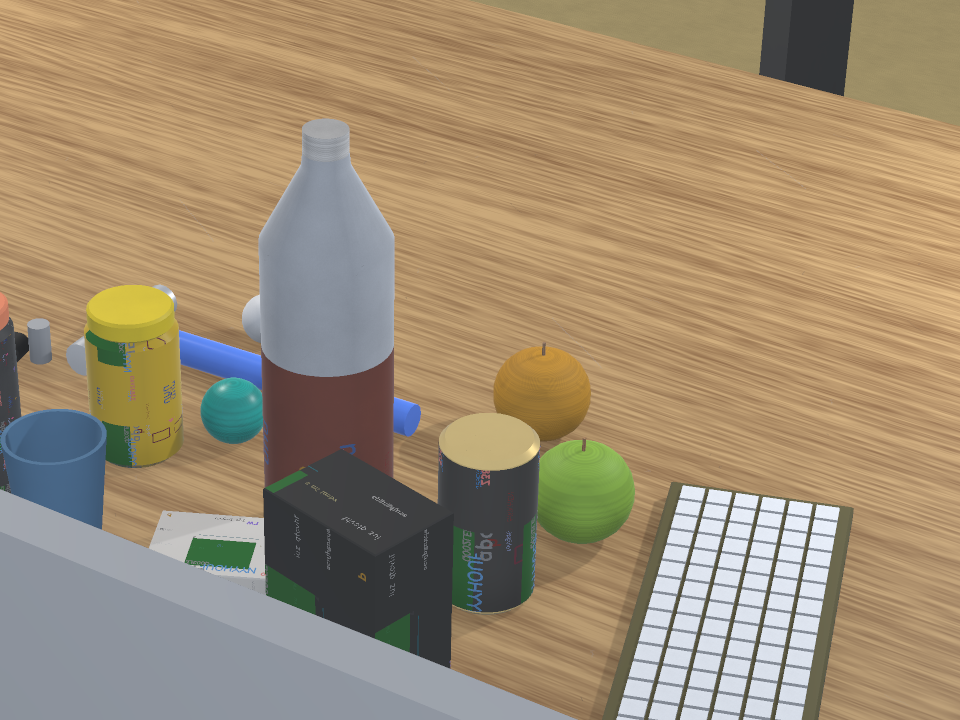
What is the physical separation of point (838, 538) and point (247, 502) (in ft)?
1.361

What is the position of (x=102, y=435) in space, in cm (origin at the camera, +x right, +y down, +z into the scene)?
(-24.8, 5.0, 160.1)

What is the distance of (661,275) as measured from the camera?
2033 mm

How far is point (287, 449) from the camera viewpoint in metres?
1.617

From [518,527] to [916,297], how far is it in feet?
1.842

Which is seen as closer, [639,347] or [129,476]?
[129,476]

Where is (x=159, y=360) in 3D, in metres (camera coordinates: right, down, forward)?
(-0.226, 0.000, 1.721)

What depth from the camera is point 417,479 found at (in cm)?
176.0

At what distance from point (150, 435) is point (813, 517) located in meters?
0.474

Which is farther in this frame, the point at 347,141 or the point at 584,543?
the point at 584,543

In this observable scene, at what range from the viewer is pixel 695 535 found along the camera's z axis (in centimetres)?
168.2

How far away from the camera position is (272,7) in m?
2.509

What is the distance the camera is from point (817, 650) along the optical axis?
1.574m

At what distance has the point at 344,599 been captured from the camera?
1428 millimetres

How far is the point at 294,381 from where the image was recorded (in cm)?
158.7

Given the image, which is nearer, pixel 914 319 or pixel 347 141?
pixel 347 141

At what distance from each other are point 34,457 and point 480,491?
0.306 meters

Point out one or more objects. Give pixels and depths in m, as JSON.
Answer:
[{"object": "jar", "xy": [135, 374], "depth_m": 1.717}, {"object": "cap", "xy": [39, 341], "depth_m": 1.875}]
